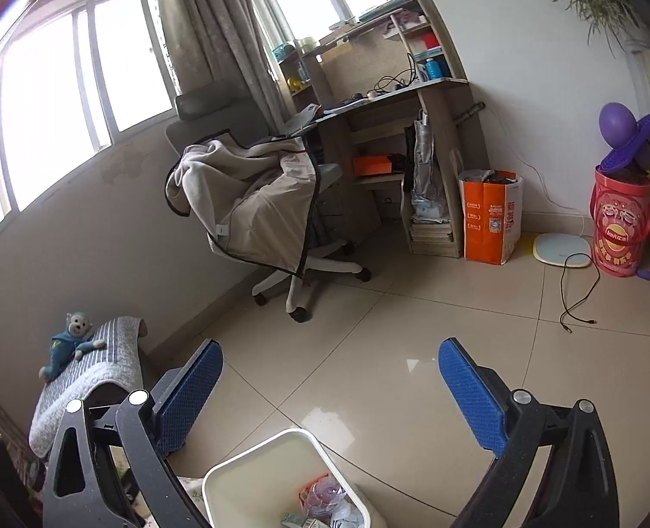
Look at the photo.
### please estimate depth for point (231, 486)
[centimeters]
Point (231, 486) appears at a camera distance of 30.9 cm.

### Please tell me whether point (153, 338) or point (384, 419) is farther from the camera.
Comparing point (153, 338) with point (384, 419), the object at greater depth is point (153, 338).

### How far from the camera would you say point (441, 67) is, in centimeters?
The depth of point (441, 67) is 81.6 cm.

### In this picture, how far from the camera is point (212, 311), in centimeters?
The z-distance from the camera to point (212, 311) is 129.8 cm.

### Is point (238, 150) nearer than 60 cm to the camera or not?
no

### Is point (205, 171) nearer than 37 cm to the camera or not?
no

